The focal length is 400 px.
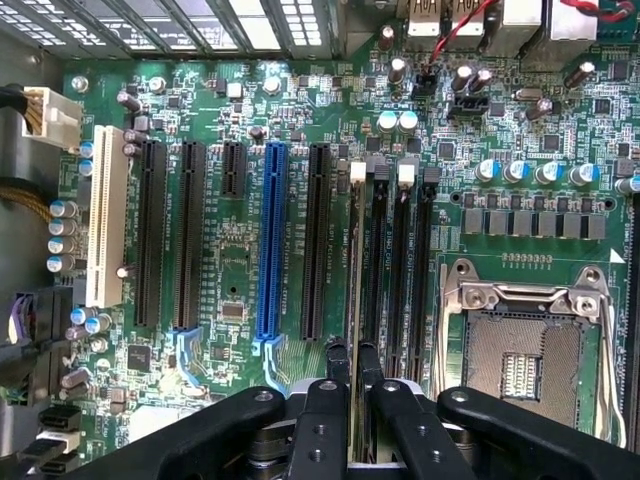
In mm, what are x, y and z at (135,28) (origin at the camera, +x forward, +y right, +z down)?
(170, -80, -94)

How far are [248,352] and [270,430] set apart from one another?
96 mm

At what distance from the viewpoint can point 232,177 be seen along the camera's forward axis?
18.2 centimetres

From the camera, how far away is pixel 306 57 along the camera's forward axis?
0.608 ft

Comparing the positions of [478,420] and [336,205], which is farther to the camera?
[336,205]

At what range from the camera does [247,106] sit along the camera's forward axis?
190 mm

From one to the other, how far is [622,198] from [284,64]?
0.543 feet

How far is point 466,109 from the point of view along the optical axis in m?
0.171

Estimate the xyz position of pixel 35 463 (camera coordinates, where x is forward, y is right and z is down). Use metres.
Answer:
(0.180, -0.131, 0.101)

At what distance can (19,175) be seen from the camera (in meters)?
0.189

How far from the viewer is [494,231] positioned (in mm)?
172

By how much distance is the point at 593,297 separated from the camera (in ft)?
0.550

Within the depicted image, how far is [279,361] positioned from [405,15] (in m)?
0.169

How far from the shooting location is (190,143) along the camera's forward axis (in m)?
0.183

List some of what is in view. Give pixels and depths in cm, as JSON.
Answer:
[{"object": "open CPU socket", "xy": [524, 351], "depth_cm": 17.4}, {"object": "ram", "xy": [355, 259], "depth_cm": 18.2}]

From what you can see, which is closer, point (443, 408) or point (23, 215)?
point (443, 408)

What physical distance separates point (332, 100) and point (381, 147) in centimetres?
3.2

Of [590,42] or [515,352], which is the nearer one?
[590,42]
